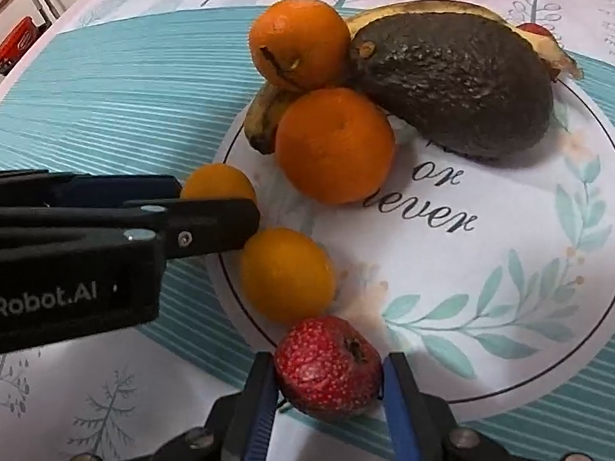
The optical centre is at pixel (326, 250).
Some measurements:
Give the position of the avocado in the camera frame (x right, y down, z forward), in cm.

[4.5, -6.1, 11.6]

